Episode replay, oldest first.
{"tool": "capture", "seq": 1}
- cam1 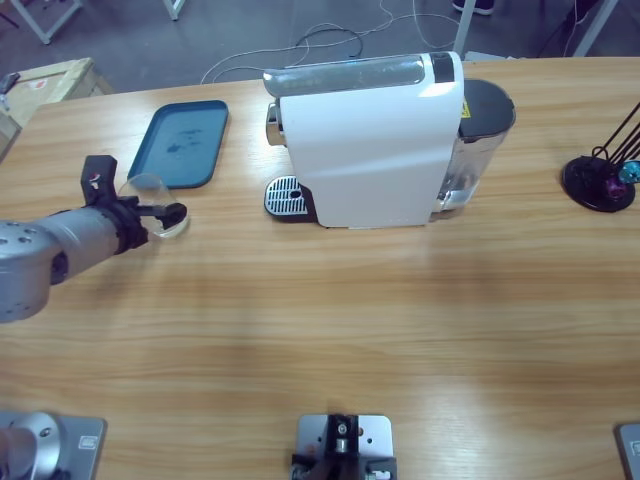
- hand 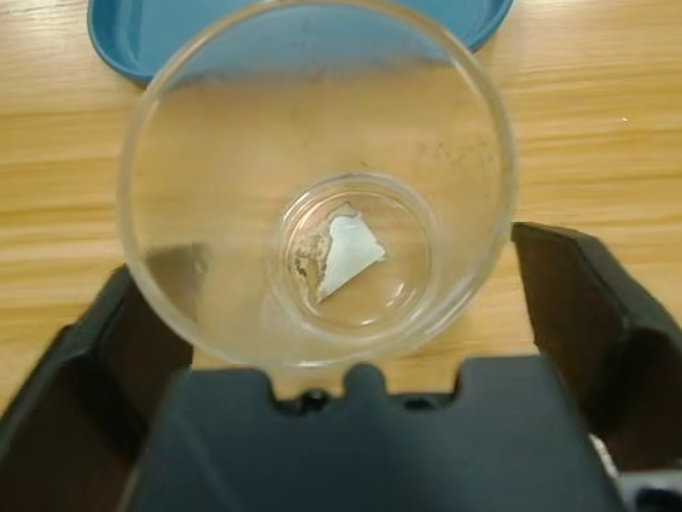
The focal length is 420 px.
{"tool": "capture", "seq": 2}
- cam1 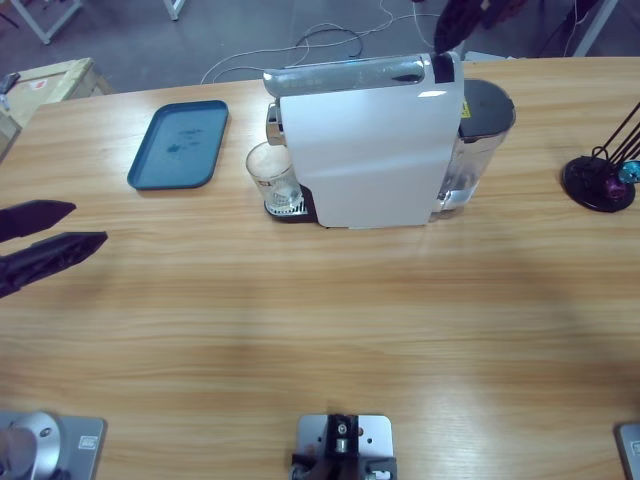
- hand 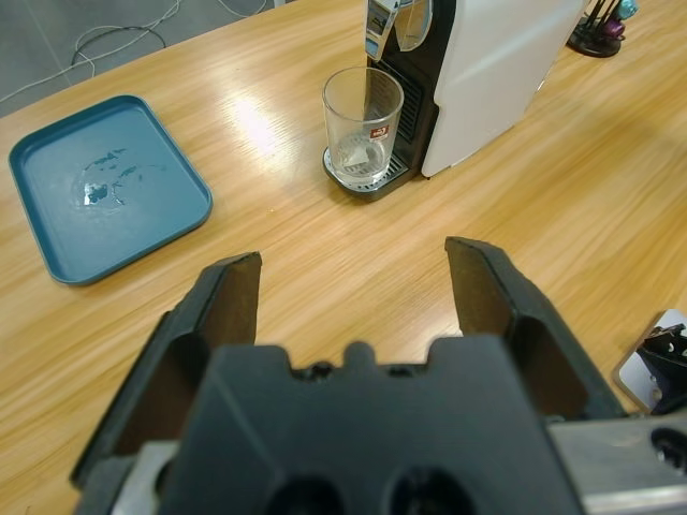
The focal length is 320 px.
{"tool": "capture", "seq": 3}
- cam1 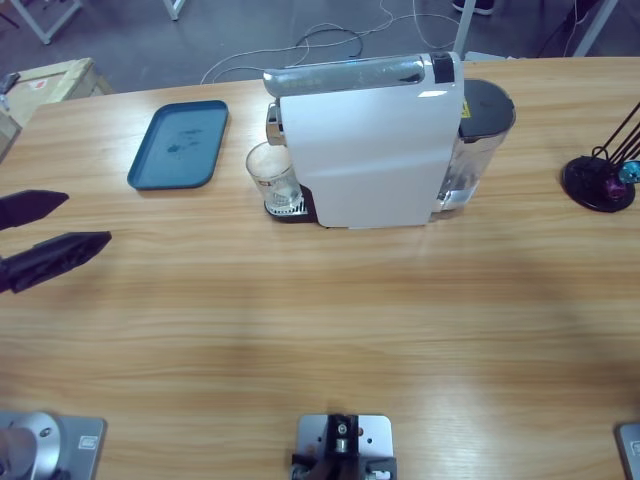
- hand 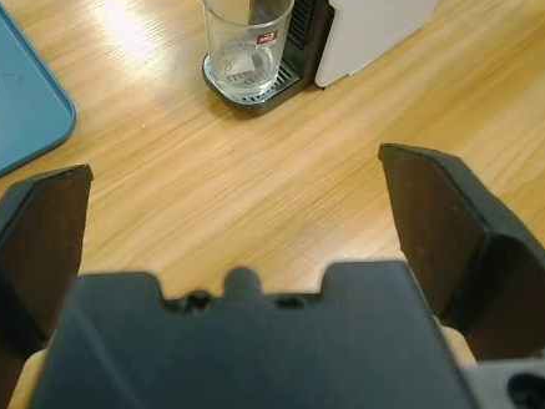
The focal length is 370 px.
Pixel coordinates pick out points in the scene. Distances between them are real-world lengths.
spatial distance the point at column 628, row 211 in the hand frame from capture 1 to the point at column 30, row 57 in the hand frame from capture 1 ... 25.9 centimeters
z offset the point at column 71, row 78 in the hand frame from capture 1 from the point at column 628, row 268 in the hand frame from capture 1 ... 5.2 centimeters
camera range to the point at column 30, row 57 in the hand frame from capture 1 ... 20.0 centimeters
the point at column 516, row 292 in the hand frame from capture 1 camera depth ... 14.6 centimeters
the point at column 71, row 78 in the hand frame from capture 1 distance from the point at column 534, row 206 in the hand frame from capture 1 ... 20.2 centimeters
